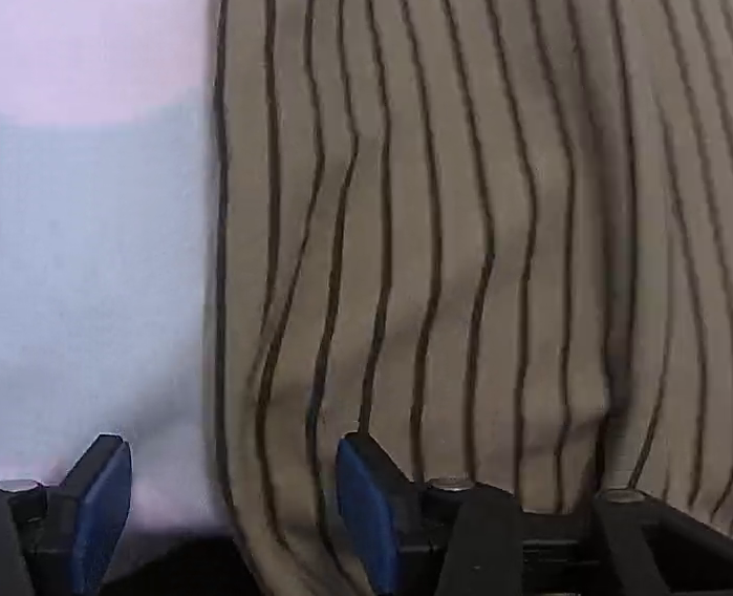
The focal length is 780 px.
The surface at (723, 205) lies at roughly 7.5 in from the camera.
The camera sees the surface at (185, 508) at a depth of 5.9 in.
Looking through the camera, the surface at (85, 373) is about 6.0 in away.
The camera sees the surface at (288, 313) at a depth of 6.3 in.
The real-world distance between the surface at (185, 508) and the surface at (515, 465) is approximately 2.8 in.
The distance from the surface at (288, 313) to the surface at (85, 373) is 1.7 in.
